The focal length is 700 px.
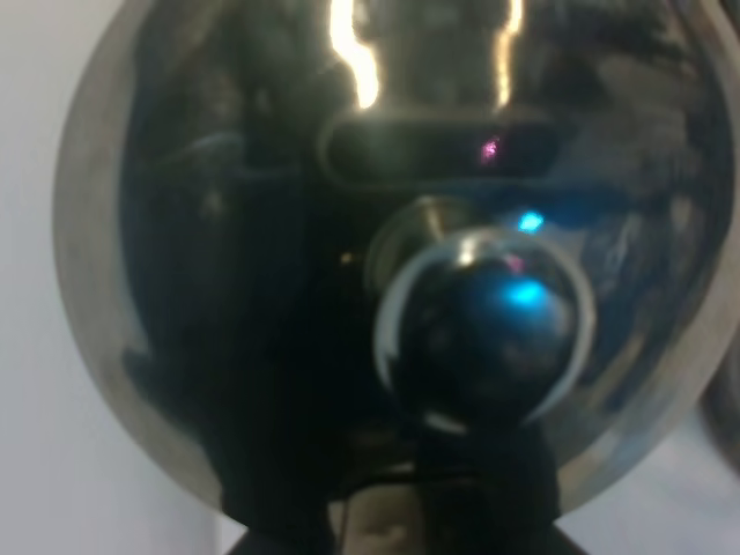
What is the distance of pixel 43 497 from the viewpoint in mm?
274

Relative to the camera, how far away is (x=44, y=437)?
274mm

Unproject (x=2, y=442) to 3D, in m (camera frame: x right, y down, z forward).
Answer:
(-0.138, 0.059, 0.262)

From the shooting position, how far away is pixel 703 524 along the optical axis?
23.4 cm

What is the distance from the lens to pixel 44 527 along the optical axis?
275 mm

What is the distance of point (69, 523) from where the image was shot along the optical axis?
283 mm

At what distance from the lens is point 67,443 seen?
0.28m

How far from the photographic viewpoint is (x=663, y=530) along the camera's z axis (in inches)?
9.54

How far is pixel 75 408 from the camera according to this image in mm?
283

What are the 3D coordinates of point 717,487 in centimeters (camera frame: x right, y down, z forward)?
(11.1, 6.7, 23.1)

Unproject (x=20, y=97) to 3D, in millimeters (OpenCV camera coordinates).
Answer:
(-133, -69, 264)

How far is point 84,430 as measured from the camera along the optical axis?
0.29 m
